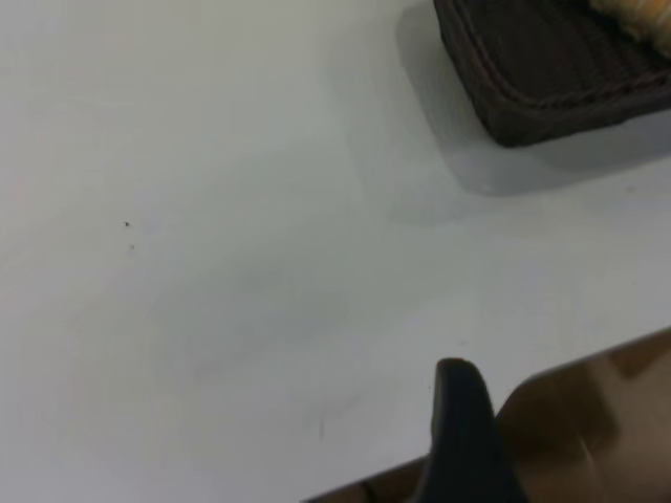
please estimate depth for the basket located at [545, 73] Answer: 20.3 inches
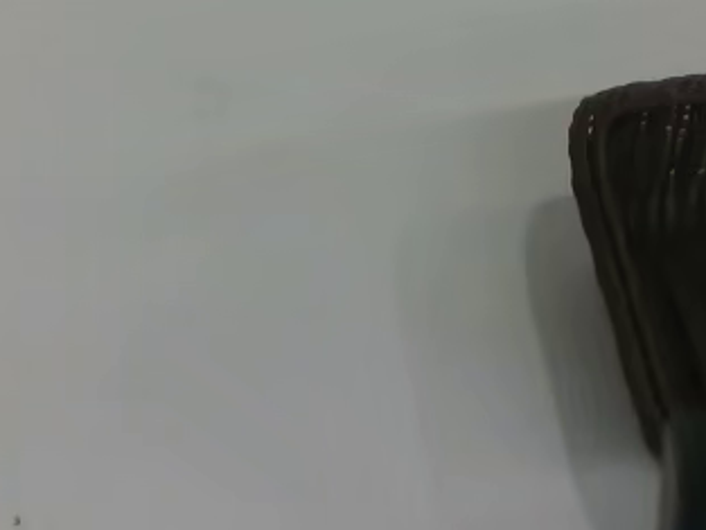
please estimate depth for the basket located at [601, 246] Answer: 22.9 inches
